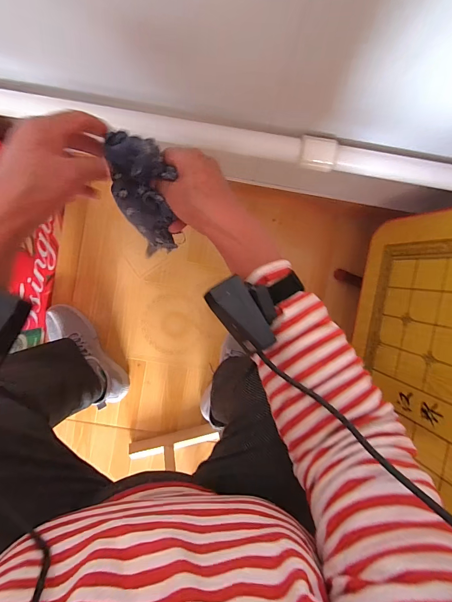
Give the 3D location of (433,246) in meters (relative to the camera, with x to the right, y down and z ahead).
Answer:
(0.323, -0.085, 0.509)

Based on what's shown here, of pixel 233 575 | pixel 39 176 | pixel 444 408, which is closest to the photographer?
pixel 233 575

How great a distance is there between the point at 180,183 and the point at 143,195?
0.201 ft

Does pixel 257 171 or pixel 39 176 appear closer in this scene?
pixel 39 176

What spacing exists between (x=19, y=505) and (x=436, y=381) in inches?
21.64

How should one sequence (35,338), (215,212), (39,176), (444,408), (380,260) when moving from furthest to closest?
(35,338) → (380,260) → (444,408) → (215,212) → (39,176)

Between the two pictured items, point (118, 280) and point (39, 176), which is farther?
point (118, 280)

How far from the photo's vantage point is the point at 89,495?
0.434m

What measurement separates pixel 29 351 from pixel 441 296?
0.645 m

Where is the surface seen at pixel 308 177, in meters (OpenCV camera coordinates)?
(0.157, -0.234, 0.619)

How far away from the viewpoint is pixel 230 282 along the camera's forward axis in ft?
0.918

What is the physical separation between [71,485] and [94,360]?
308 millimetres

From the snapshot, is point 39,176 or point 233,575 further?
point 39,176

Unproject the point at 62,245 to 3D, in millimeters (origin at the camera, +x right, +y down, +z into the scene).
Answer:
(-385, -129, 768)

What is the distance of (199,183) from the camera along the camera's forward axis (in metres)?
0.310

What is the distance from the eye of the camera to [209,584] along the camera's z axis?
0.204m

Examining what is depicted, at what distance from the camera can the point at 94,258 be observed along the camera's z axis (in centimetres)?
77.8

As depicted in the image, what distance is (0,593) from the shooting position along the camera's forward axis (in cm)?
19.8

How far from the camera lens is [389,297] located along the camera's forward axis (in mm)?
576

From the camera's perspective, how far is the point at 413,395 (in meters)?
0.498

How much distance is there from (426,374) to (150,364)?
0.570 meters

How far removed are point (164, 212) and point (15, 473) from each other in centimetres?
33.4

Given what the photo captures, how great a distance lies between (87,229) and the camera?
30.40 inches
